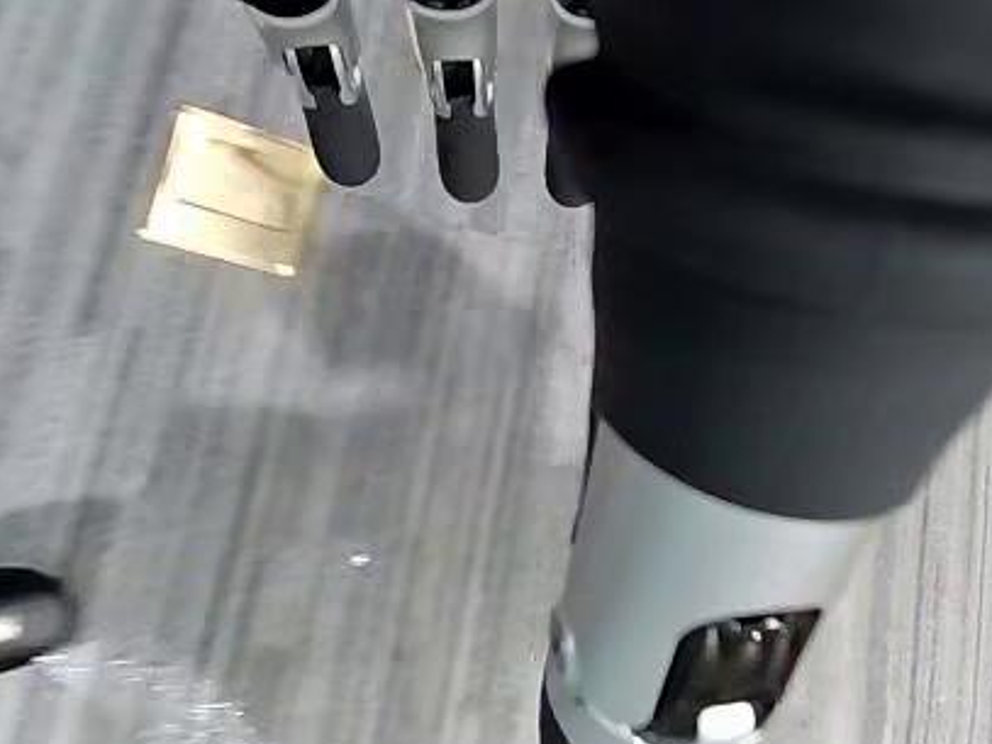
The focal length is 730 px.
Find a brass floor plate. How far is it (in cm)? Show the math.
Location: (240, 189)
Edge pixels: (216, 256), (256, 131)
Span in pixels = √((256 − 216)² + (256 − 131)²) = 131 px
Actual span ≈ 11.2 cm
Depth = focal length × actual span ÷ span in pixels = 730 × 11.2 ÷ 131 = 62.4 cm
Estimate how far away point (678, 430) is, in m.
0.079
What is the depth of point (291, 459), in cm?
60.4
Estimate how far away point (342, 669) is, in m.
0.602
